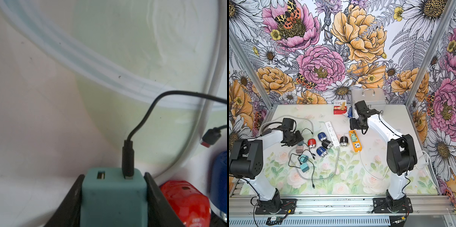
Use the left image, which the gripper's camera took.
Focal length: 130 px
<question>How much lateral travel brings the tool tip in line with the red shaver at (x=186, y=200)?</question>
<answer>Right: 6.2 cm.</answer>
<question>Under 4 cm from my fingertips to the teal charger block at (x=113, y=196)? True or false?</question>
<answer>True.</answer>
